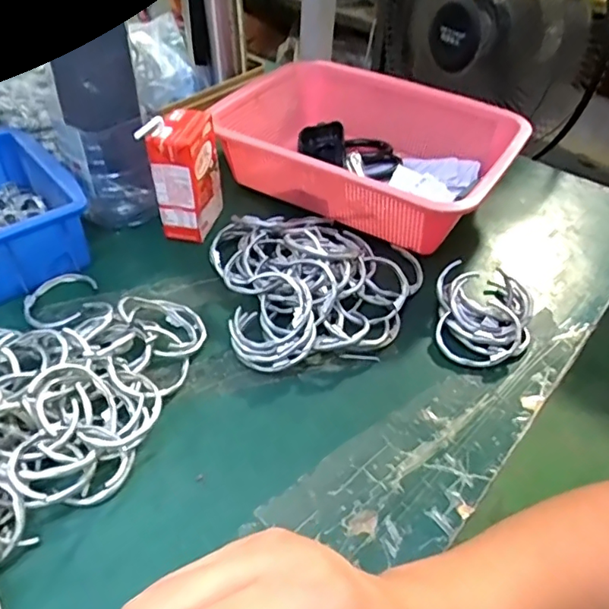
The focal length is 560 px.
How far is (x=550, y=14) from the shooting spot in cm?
69.7

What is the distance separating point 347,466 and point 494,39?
0.61 metres

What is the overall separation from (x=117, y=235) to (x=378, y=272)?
26.1cm

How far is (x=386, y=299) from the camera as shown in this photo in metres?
0.48

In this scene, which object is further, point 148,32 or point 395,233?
point 148,32

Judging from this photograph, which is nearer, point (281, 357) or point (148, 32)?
point (281, 357)

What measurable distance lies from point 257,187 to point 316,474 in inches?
13.30

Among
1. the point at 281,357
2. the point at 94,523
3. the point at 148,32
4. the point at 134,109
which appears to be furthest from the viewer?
the point at 148,32

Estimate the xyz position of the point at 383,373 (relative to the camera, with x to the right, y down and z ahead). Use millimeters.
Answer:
(63, 55, 440)

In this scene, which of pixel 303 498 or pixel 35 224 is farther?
pixel 35 224

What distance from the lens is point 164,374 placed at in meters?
0.43

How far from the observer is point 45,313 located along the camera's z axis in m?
0.48

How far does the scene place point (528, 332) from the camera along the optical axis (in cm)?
47.1

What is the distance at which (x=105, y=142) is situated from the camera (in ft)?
1.78

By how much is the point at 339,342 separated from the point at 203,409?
115mm

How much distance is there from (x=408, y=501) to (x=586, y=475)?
903mm

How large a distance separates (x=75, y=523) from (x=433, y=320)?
0.31 meters

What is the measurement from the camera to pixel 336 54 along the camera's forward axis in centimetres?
214.0

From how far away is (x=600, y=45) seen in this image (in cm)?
62.8

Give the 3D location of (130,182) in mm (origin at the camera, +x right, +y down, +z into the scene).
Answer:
(-175, -123, 561)

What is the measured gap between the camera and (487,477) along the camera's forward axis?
0.38 meters

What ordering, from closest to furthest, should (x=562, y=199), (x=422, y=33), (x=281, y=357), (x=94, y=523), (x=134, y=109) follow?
(x=94, y=523) < (x=281, y=357) < (x=134, y=109) < (x=562, y=199) < (x=422, y=33)

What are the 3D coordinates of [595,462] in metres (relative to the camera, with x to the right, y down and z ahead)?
(0.613, 0.332, 1.168)
